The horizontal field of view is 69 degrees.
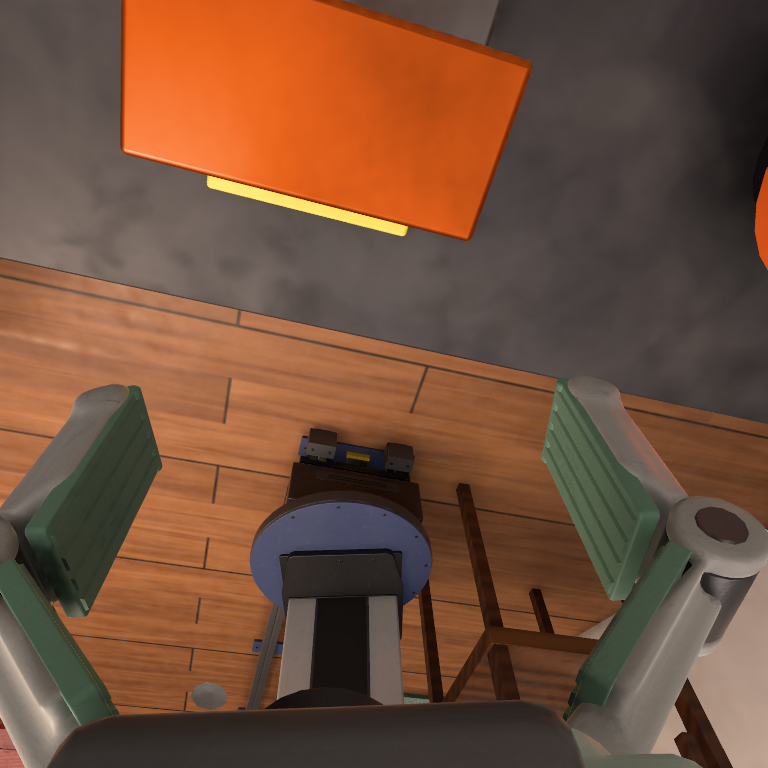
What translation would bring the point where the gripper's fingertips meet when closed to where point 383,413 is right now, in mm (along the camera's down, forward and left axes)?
(64, 1240, -6)

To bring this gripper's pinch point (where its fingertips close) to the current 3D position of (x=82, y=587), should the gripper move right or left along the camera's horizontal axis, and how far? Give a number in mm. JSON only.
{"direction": "left", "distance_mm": 48}

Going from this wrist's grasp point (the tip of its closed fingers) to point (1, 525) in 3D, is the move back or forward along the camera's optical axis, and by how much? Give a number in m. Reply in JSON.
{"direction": "back", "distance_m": 0.046}

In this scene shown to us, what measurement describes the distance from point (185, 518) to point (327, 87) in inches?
62.15

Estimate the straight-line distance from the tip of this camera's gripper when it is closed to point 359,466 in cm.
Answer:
130.2

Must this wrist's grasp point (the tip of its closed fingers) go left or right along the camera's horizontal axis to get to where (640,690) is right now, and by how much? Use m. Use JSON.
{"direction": "right", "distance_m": 0.042}

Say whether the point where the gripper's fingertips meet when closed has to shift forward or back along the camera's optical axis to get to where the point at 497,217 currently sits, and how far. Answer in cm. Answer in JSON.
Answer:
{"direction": "forward", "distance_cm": 10.4}

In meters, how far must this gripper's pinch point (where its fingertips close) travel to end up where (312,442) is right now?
1.22

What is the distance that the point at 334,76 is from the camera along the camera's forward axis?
0.13m

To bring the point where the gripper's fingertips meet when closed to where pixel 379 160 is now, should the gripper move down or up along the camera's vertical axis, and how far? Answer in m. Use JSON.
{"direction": "up", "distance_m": 0.067}

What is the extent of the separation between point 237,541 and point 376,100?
5.308ft

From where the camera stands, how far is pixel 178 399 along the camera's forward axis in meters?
1.33

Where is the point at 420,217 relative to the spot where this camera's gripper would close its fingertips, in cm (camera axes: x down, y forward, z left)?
(-5.4, 1.5, -1.8)

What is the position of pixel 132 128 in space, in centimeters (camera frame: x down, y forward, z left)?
(-6.3, 13.6, 6.2)

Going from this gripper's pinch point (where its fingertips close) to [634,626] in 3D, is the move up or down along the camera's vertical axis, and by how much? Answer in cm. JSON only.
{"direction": "down", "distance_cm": 2.5}

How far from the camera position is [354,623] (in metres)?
1.29

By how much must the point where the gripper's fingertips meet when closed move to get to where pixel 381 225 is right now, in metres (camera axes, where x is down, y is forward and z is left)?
(-0.077, 0.100, -0.007)

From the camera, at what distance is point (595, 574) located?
1750mm

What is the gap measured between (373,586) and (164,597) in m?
0.79

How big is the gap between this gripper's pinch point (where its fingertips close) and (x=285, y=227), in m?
0.13
